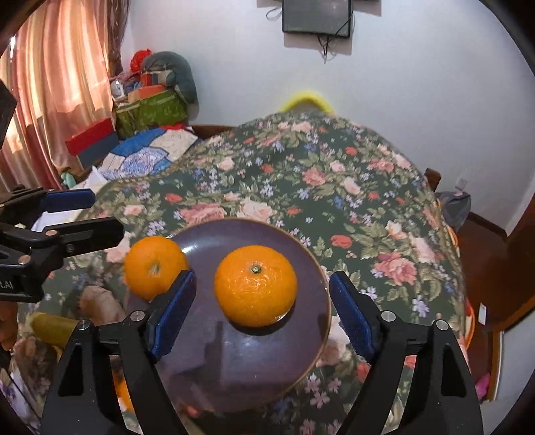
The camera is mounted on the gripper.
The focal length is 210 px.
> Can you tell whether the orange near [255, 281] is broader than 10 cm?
No
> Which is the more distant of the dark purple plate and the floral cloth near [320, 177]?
The floral cloth
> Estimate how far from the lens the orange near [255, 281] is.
13.9 cm
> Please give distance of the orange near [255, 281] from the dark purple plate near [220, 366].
8.3 cm
